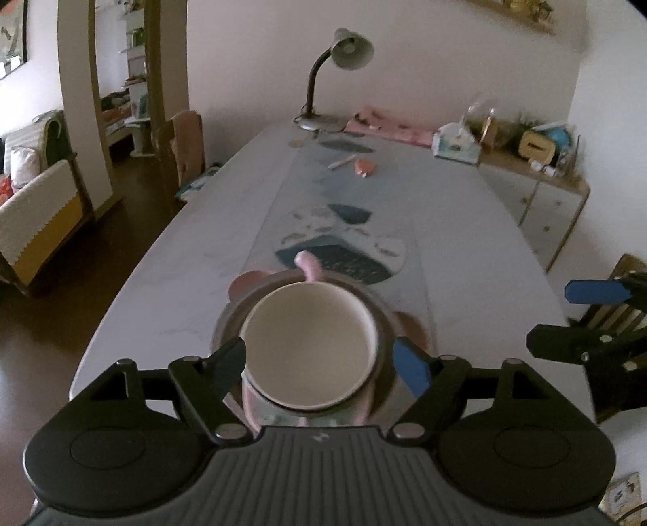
**Question:** Would you say the long pale desk at (477, 251) sits under 10 inches away from the camera? Reply YES or NO.
**Answer:** NO

**Question:** Give the 3D distance separating the long pale desk at (477, 251) and the gooseneck lamp at (351, 52). (in inches)
**Answer:** 30

**Question:** Farther one, the gooseneck lamp at (351, 52) or the cream bowl at (311, 344)?
**Answer:** gooseneck lamp

**Question:** Of the two, the spot at pixel (374, 179) and the spot at pixel (136, 56), which one is farther back?
**Answer:** spot at pixel (136, 56)

**Question:** Is the spot at pixel (455, 370) at less than 1 inch from the camera? Reply YES or NO.
**Answer:** NO

**Question:** I'd like the distance from the camera to the spot at pixel (144, 66). (in inches)
**Answer:** 86

